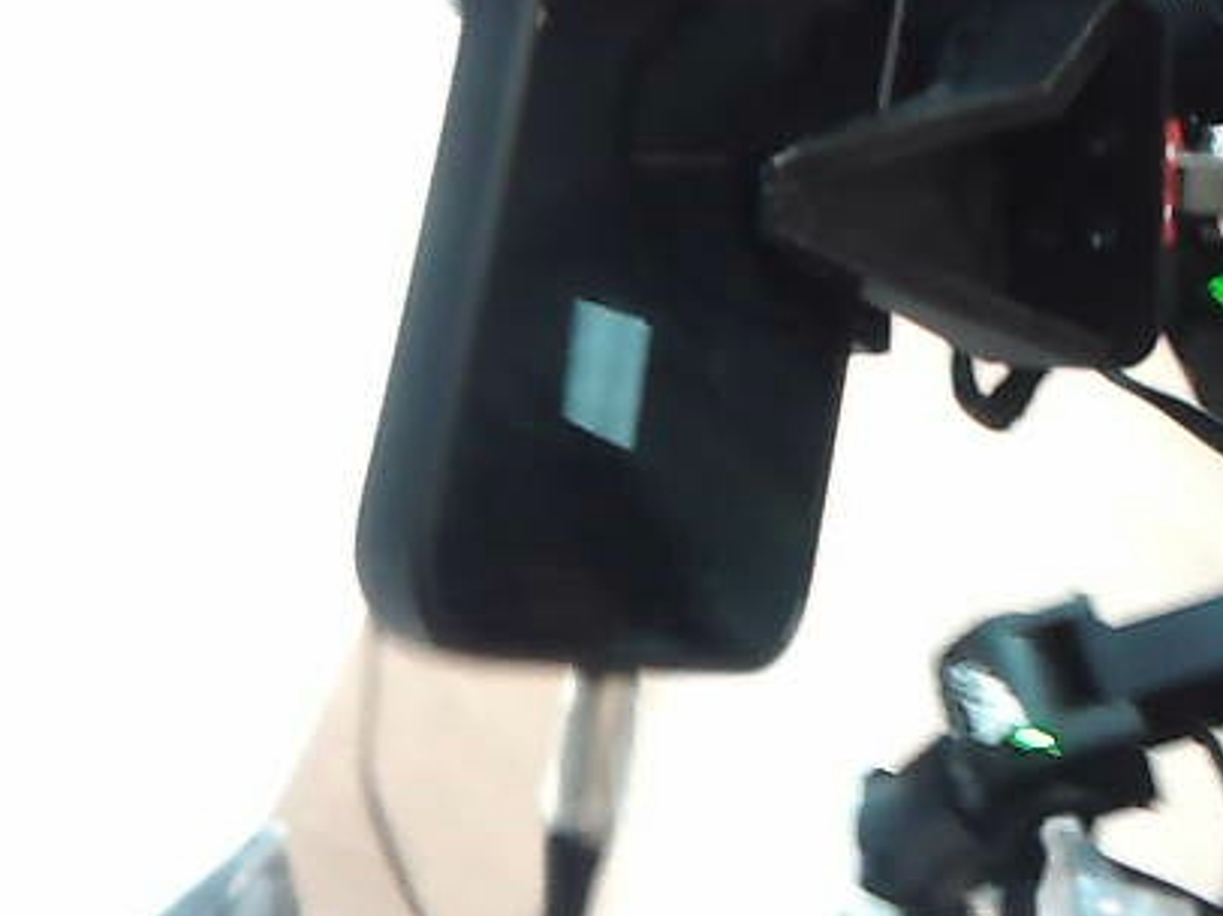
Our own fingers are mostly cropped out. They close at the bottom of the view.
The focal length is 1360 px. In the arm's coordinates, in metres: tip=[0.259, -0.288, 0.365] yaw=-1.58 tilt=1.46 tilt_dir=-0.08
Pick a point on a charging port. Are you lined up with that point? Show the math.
Charging port: pixel (600, 664)
Going straight down, the gripper lands: below the image
Gap right in the image: about 0.010 m
Gap up in the image: about 0.053 m
Image right, in the arm's axes = (cos(yaw), sin(yaw)) = (cos(-1.58), sin(-1.58)) = (-0.009, -1.000)
Image up, in the arm's axes = (-sin(yaw), cos(yaw)) = (1.000, -0.009)
Move = gap right * image right + gap up * image up = 0.010 * (-0.009, -1.000) + 0.053 * (1.000, -0.009) = (0.053, -0.010) m
New position = tip + move = (0.259, -0.288) + (0.053, -0.010) = (0.312, -0.298) m
Distance to move = sqrt(0.053^2 + (-0.010)^2) = 0.054 m
Lined up (within 0.02 m)? 0.054 >= 0.02, so no
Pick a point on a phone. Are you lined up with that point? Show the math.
Phone: pixel (625, 55)
Going straight down, the gripper lands: below the image
Gap right in the image: about -0.020 m
Gap up in the image: about 0.091 m
Image right, in the arm's axes = (cos(yaw), sin(yaw)) = (cos(-1.58), sin(-1.58)) = (-0.009, -1.000)
Image up, in the arm's axes = (-sin(yaw), cos(yaw)) = (1.000, -0.009)
Move = gap right * image right + gap up * image up = -0.020 * (-0.009, -1.000) + 0.091 * (1.000, -0.009) = (0.091, 0.019) m
New position = tip + move = (0.259, -0.288) + (0.091, 0.019) = (0.350, -0.269) m
Distance to move = sqrt(0.091^2 + 0.019^2) = 0.093 m
Lined up (within 0.02 m)? 0.093 >= 0.02, so no
